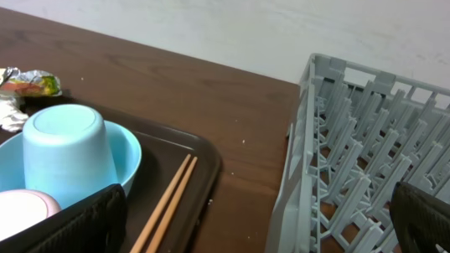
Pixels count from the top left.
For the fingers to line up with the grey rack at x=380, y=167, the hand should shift 170mm right.
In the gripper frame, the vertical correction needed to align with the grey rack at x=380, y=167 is 153mm down.
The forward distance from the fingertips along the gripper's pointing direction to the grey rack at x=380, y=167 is 224mm.
